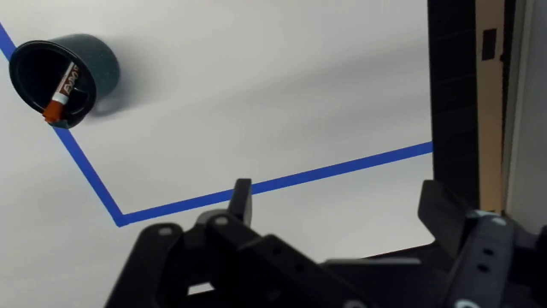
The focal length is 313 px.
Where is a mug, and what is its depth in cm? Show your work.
Location: (97, 60)
Endpoints: (27, 104), (97, 38)
Span in pixels = sqrt((97 - 27)**2 + (104 - 38)**2) = 96 px
Physical span ~ 12.9 cm
Depth = focal length * physical span / span in pixels = 313 * 12.9 / 96 = 42.1 cm
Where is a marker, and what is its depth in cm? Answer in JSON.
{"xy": [68, 83], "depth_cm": 42.0}
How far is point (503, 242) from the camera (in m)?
0.098
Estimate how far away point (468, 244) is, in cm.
9.5
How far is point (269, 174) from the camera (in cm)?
58.6
